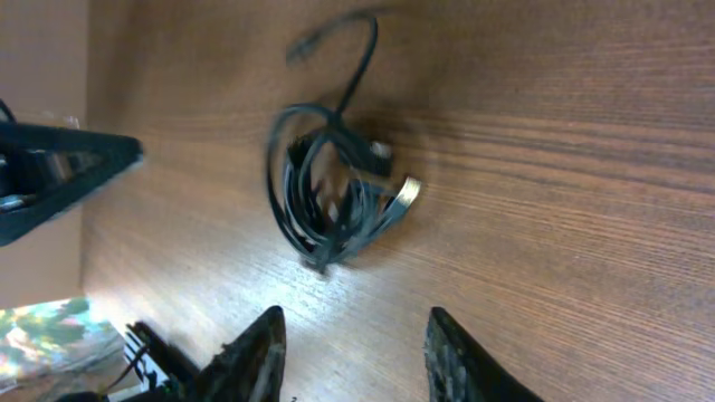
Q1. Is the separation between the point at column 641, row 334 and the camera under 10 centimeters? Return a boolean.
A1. false

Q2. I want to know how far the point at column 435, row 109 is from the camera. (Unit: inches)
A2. 10.1 inches

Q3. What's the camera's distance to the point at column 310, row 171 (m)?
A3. 0.309 meters

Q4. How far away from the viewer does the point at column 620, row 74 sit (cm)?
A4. 18.8 centimeters

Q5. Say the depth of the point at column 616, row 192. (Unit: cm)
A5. 19.0 centimeters

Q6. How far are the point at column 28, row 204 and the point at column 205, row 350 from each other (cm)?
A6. 34.3 centimeters

